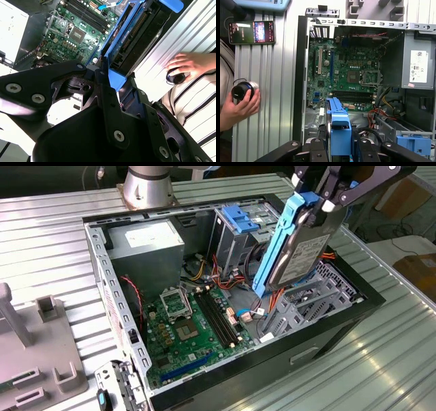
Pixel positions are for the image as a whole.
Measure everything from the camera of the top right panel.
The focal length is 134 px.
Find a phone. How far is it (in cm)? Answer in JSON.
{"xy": [252, 33], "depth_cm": 46.7}
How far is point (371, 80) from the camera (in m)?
0.462
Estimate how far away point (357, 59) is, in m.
0.462
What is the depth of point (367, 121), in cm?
47.8
